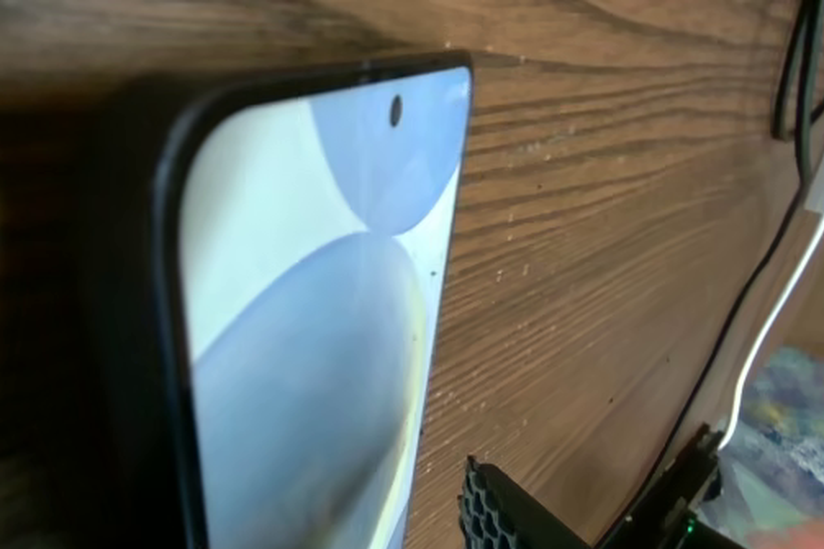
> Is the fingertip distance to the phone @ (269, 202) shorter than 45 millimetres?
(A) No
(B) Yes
A
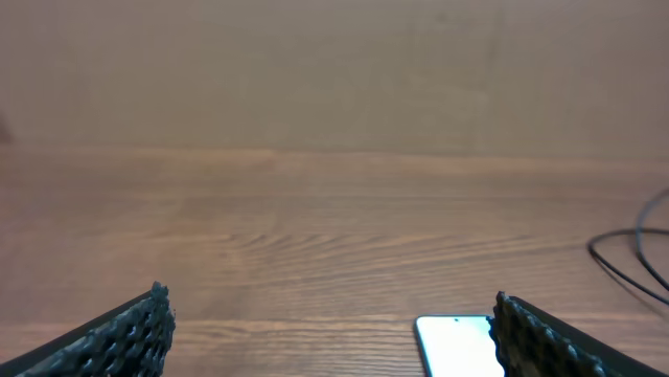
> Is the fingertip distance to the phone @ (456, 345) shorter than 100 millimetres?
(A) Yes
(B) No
B
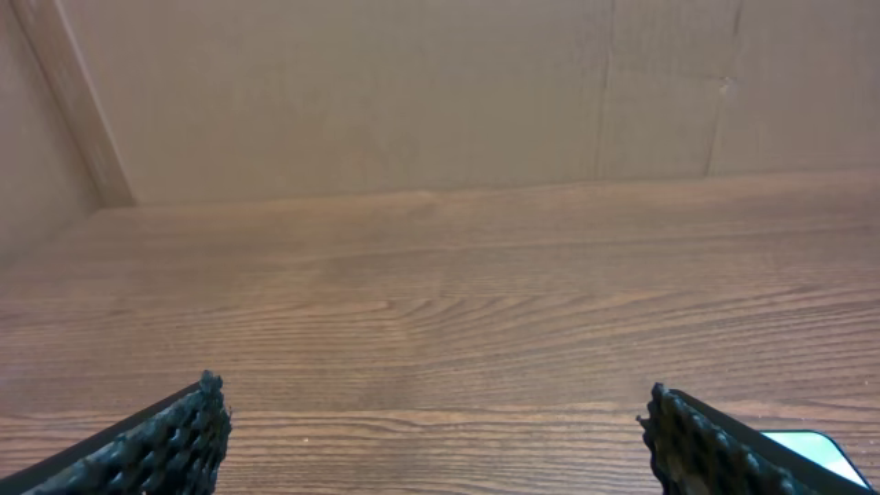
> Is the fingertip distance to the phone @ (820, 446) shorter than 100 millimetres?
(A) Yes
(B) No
B
